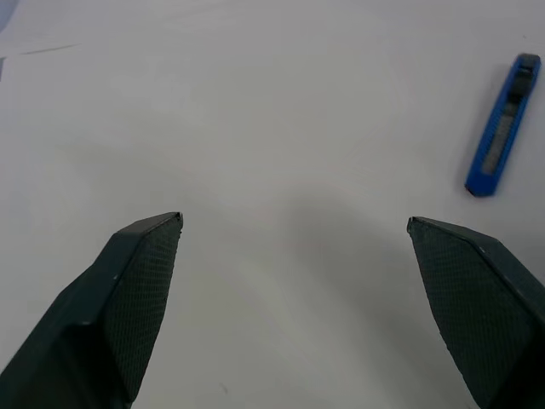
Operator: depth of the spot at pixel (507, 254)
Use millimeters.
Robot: 69 mm
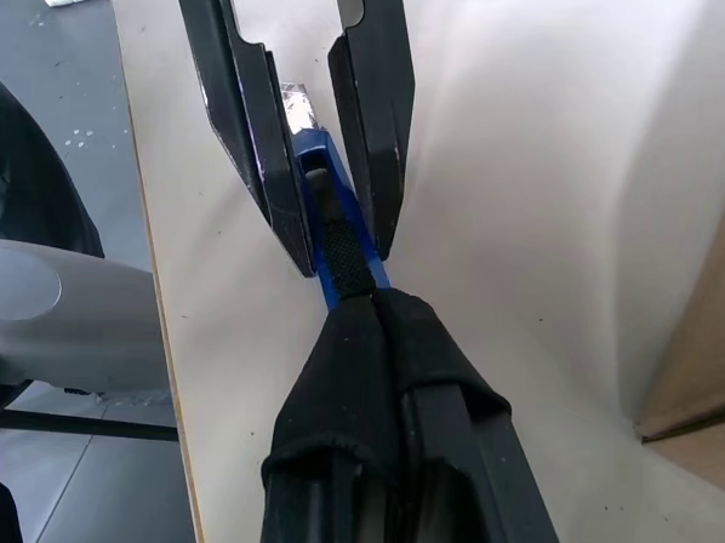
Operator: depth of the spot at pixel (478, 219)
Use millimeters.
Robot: 133 mm
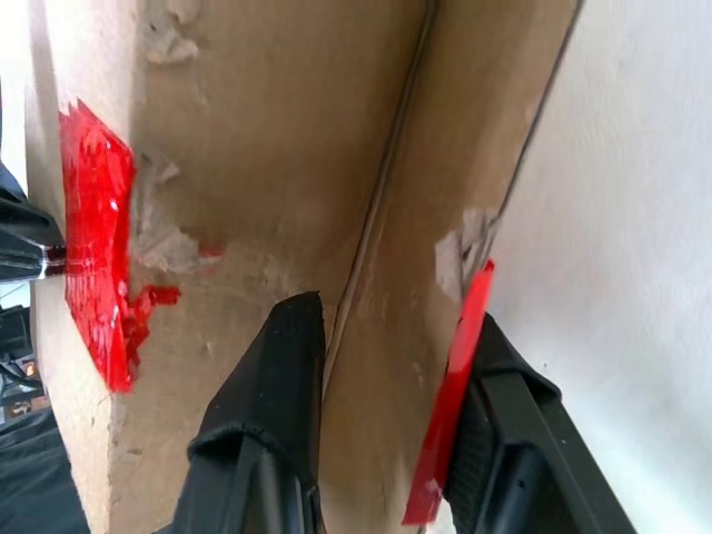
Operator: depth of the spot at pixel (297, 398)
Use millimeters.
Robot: 62 mm
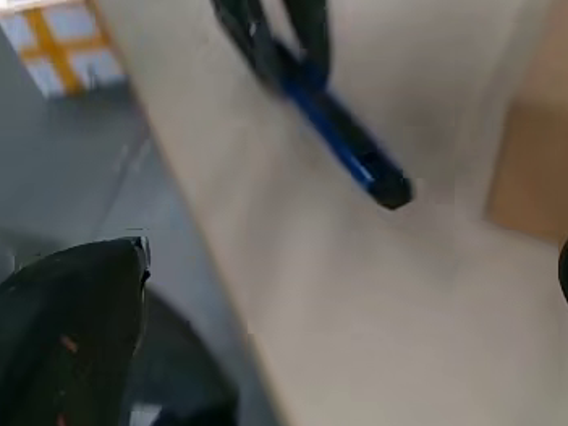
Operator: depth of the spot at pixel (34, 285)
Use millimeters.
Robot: 77 mm
